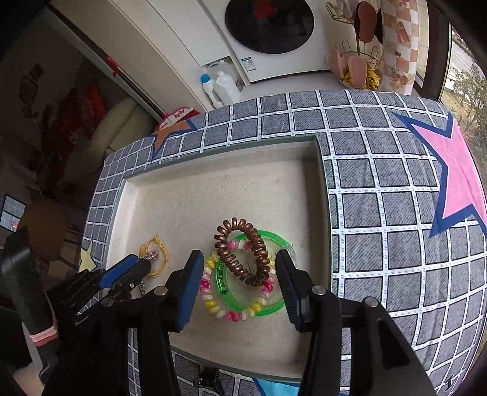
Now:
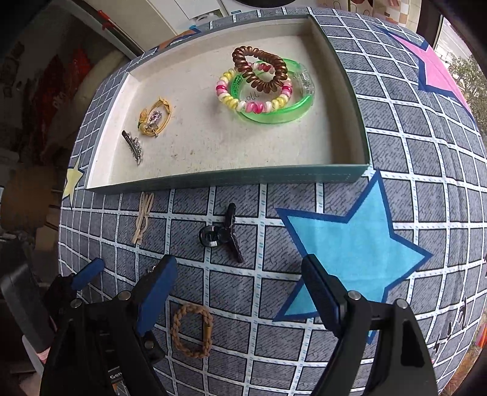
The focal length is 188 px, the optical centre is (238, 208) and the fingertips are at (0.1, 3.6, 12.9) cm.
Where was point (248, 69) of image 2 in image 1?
[231, 257]
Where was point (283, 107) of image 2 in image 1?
[260, 311]
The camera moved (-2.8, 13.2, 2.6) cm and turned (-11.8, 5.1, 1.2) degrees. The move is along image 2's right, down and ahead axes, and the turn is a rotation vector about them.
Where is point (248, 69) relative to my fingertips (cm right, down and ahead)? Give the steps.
In image 1: (231, 257)
Lens distortion: too large to triangulate
Depth by eye ≈ 13.0 cm
Right of the camera ≈ 0.9 cm
Down from the camera ≈ -11.9 cm
From the fingertips = (right, down, depth) − fingertips = (0.9, -11.9, 13.0) − (0.1, 3.6, 12.9) = (0.8, -15.5, 0.1) cm
Between the fingers? no
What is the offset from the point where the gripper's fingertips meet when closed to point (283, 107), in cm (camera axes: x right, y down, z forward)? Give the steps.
In image 1: (260, 311)
Lens distortion: too large to triangulate
Depth by eye ≈ 12.7 cm
Right of the camera ≈ 3.4 cm
Down from the camera ≈ -7.7 cm
From the fingertips = (right, down, depth) − fingertips = (3.4, -7.7, 12.7) − (0.1, 3.6, 12.9) = (3.3, -11.3, -0.2) cm
Between the fingers? no
